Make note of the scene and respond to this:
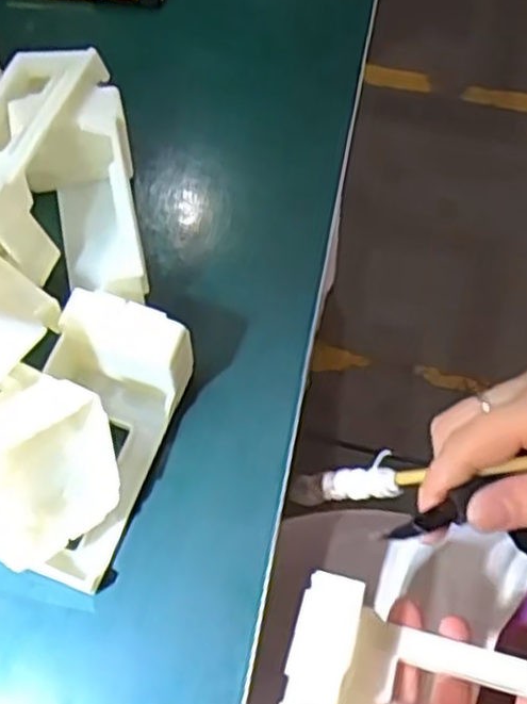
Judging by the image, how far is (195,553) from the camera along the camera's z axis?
1.072ft

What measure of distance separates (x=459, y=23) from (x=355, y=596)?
1.702 meters

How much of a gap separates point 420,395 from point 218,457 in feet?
2.991

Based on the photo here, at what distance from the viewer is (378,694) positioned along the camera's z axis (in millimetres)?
321

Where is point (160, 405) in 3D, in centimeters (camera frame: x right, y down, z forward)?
(-4.5, 2.3, 34.1)

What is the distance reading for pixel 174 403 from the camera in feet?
1.098

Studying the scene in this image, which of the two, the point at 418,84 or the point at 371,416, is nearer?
the point at 371,416

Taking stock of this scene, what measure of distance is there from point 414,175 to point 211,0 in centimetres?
100.8

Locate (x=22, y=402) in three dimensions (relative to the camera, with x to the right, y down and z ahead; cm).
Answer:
(-9.3, 1.9, 30.2)

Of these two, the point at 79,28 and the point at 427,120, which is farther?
the point at 427,120

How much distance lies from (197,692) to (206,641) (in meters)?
0.019

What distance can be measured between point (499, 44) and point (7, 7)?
1.578 m

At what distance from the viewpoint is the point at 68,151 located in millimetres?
388

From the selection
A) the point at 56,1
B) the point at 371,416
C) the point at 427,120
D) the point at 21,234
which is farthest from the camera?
the point at 427,120

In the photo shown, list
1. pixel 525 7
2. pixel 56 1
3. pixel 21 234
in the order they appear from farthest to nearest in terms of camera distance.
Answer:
pixel 525 7
pixel 56 1
pixel 21 234

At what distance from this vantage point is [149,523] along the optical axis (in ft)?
1.090

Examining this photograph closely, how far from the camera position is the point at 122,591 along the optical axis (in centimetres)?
32.1

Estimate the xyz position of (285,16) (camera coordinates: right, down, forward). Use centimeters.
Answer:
(1.3, -19.1, 44.6)

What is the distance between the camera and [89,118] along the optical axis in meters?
0.354

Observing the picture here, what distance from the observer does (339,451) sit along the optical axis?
3.836 ft

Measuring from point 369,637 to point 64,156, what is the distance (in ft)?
0.875

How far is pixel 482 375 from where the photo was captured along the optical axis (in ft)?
4.154

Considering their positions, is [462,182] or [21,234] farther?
[462,182]
